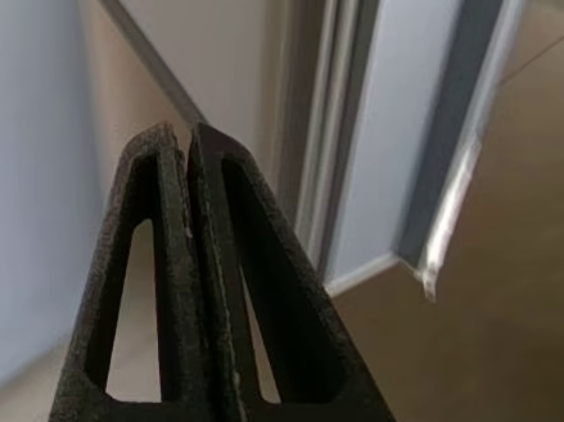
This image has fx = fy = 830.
distance camera to pixel x=333, y=134 (centimeters) = 35.7
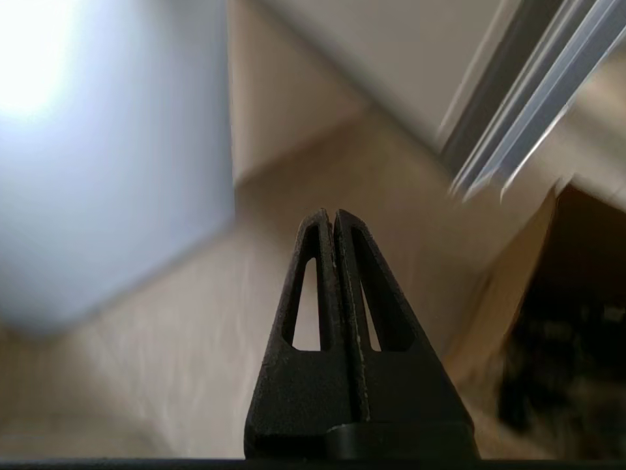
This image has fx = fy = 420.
distance camera to pixel x=508, y=87 (centimeters) = 31.4
